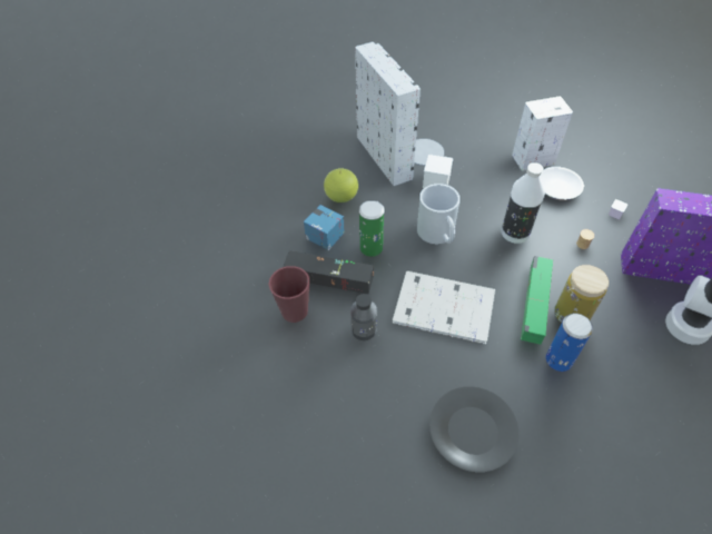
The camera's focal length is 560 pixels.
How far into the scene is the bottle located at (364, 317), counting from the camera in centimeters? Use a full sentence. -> From the viewpoint of this photo, the bottle located at (364, 317) is 108.6 centimeters away.
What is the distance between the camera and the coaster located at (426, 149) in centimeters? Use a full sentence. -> Looking through the camera, the coaster located at (426, 149) is about 150.2 centimeters away.
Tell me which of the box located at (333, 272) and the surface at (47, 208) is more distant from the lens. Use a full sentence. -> For the box located at (333, 272) versus the surface at (47, 208), the deeper object is the surface at (47, 208).
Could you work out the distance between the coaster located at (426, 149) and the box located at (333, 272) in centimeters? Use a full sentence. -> The distance of the coaster located at (426, 149) from the box located at (333, 272) is about 50.2 centimeters.
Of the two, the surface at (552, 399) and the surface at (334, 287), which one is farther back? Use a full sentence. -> When the surface at (552, 399) and the surface at (334, 287) are compared by camera distance, the farther is the surface at (334, 287).
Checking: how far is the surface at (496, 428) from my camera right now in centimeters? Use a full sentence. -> The distance between the lens and the surface at (496, 428) is 102.4 centimeters.
